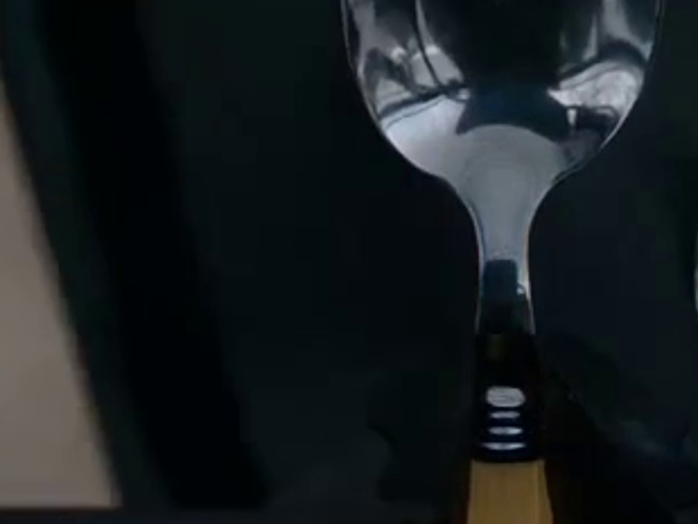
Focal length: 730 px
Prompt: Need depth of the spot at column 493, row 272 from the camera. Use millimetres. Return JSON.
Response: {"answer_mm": 97}

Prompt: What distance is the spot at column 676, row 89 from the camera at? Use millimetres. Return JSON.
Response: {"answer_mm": 144}

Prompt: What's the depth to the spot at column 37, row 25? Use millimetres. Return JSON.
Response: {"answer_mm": 133}

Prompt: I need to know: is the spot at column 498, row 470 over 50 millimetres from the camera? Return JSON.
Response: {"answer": true}

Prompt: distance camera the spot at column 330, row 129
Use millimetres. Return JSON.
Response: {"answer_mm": 147}

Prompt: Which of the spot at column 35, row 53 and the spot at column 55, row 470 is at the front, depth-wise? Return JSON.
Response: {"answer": "spot at column 35, row 53"}

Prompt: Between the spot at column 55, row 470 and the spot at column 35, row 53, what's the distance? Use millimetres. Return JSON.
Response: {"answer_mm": 82}

